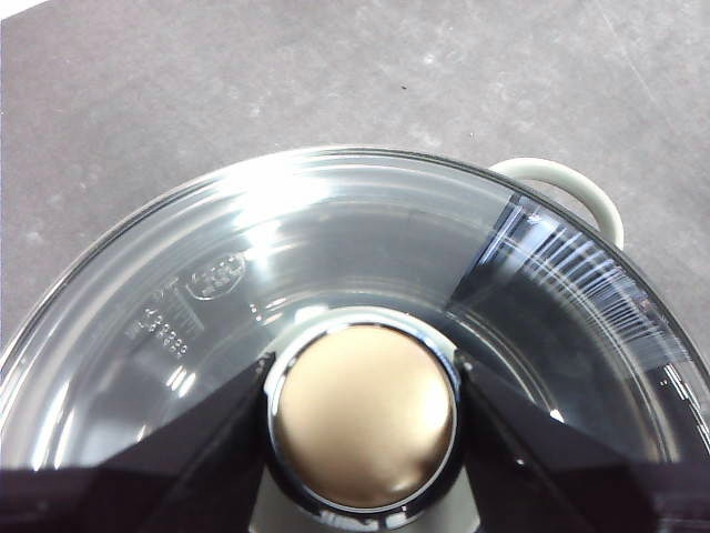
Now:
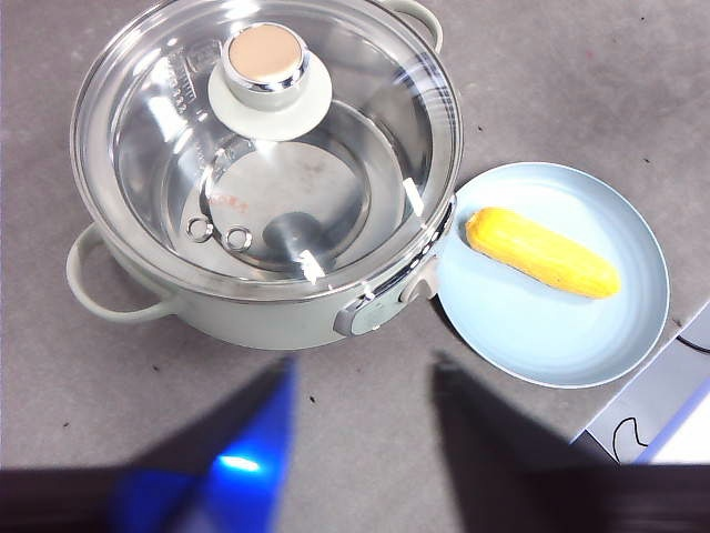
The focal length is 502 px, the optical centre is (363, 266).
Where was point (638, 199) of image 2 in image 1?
out of view
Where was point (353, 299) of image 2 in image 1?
out of view
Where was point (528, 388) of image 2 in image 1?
out of view
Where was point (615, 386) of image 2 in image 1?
out of view
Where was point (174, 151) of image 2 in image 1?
hidden
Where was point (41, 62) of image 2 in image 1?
out of view
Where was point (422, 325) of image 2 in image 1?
out of view
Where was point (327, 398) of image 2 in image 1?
out of view
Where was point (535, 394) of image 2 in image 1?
out of view
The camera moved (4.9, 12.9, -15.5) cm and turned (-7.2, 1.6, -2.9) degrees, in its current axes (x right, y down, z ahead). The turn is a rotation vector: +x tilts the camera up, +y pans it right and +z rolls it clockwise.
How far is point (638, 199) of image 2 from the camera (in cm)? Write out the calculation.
Same point in image 1: out of view, so can't triangulate
Depth ~ 47.8 cm
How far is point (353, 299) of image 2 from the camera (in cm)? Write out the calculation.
Same point in image 1: out of view, so can't triangulate
Depth ~ 30.2 cm
